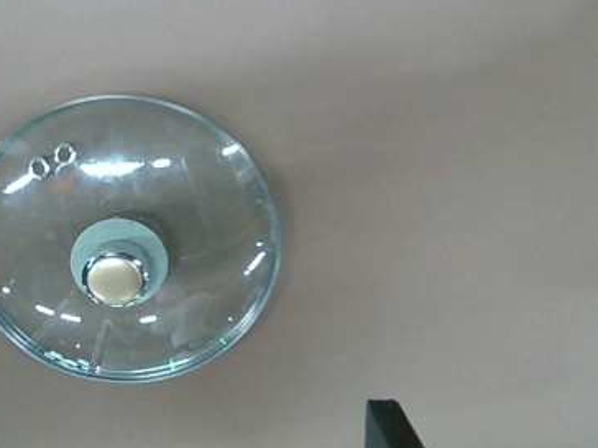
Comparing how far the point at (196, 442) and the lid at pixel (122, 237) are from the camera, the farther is the point at (196, 442).
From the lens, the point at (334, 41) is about 45 cm away.
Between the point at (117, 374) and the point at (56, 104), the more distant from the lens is the point at (117, 374).
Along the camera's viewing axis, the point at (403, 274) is 53 cm out.
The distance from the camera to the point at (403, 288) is 53 cm.
